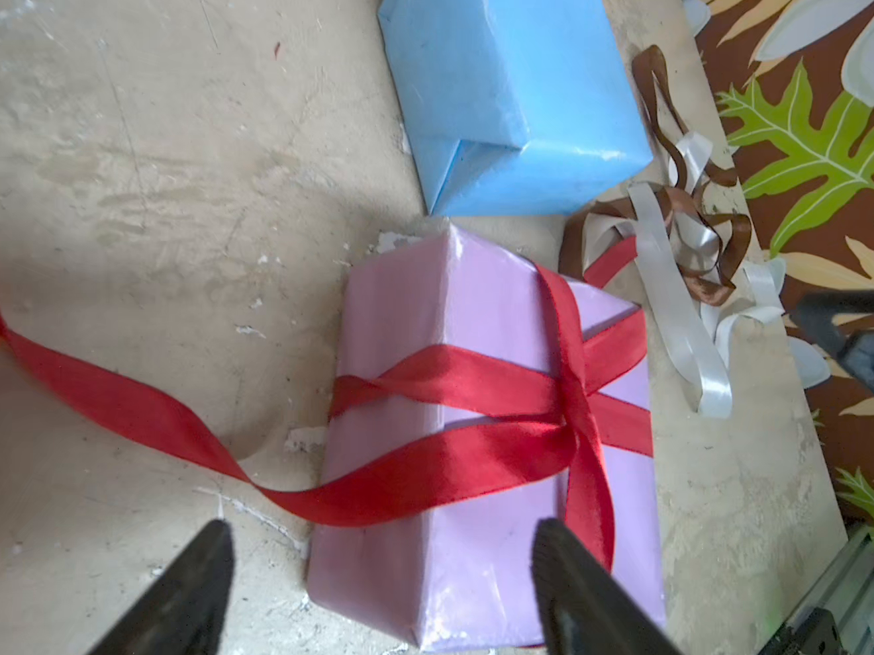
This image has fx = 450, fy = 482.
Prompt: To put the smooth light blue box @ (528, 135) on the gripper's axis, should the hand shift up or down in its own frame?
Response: Up.

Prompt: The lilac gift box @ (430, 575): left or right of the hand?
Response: Right.

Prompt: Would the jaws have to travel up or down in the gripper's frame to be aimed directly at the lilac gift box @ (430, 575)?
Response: Down.

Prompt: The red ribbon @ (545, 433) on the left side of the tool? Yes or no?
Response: No.

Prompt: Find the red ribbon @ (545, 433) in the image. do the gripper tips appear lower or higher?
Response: Lower.

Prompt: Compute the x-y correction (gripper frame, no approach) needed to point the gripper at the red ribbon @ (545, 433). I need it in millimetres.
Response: 55mm right; 25mm down.

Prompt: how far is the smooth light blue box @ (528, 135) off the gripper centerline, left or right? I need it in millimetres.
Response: 65mm right.

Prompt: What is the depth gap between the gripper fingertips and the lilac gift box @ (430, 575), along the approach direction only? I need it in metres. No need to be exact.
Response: 0.02m.

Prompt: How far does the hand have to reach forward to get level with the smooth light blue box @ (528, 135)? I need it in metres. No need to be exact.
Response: 0.16m.

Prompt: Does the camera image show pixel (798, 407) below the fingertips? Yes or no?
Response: No.

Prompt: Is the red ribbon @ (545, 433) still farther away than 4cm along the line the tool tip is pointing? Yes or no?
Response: Yes.

